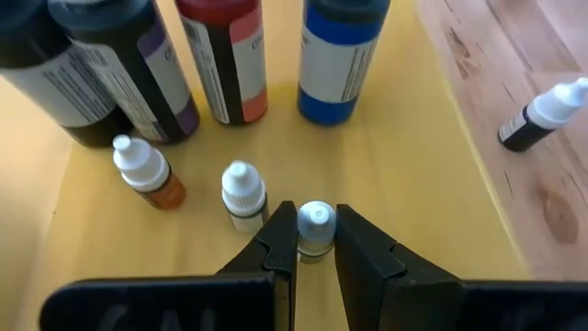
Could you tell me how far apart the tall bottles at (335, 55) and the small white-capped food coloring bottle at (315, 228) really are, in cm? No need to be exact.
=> 7 cm
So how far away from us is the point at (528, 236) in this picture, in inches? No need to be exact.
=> 6 in
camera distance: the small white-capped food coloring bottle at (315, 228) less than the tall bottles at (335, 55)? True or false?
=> true
